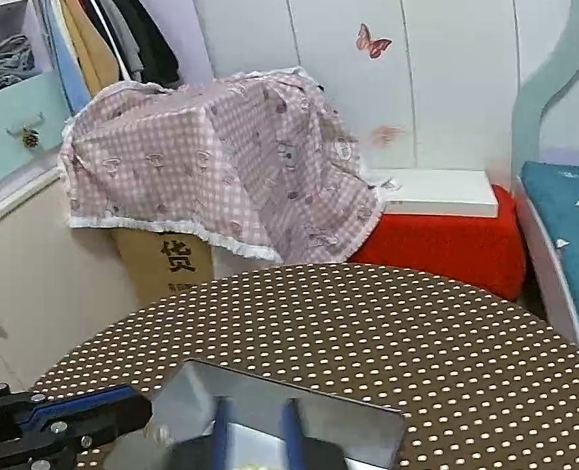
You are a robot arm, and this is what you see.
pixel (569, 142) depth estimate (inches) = 47.2
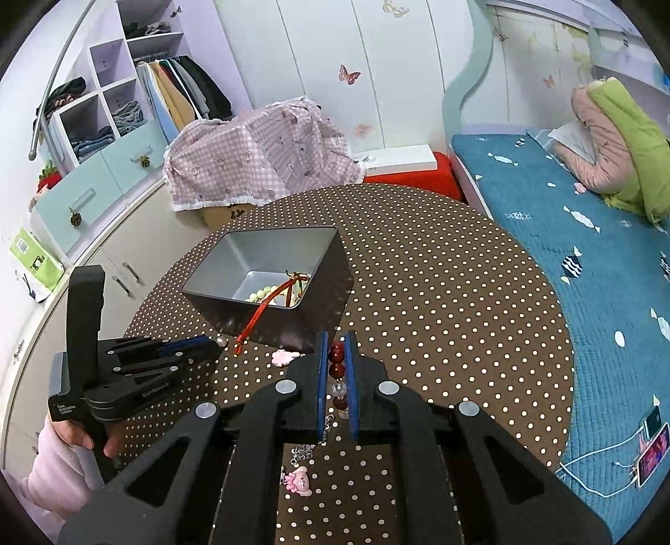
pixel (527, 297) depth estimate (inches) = 7.5
